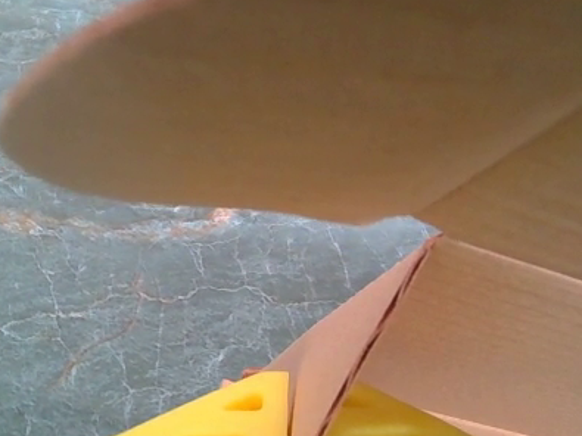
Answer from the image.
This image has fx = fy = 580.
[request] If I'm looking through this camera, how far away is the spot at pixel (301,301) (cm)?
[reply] That's 21.3 centimeters.
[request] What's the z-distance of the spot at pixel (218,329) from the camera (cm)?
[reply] I'd say 19.6 centimeters.
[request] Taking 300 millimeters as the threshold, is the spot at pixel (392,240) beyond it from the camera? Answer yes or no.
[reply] no
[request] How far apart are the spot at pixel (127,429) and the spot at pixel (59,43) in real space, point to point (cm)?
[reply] ~19.2 centimeters
